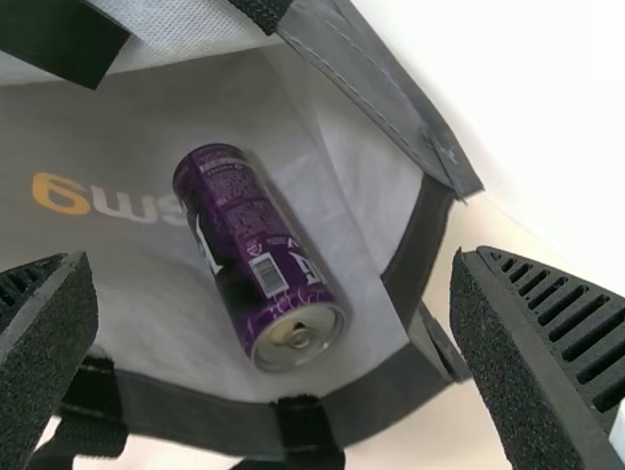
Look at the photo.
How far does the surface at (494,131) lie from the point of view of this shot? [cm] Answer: 39.3cm
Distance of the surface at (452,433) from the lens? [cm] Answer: 31.3cm
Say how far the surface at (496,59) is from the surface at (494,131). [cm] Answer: 5.5cm
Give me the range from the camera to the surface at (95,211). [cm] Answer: 33.1cm
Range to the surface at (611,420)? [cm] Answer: 6.6cm
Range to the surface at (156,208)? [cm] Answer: 36.0cm
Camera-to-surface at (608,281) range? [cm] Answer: 38.2cm
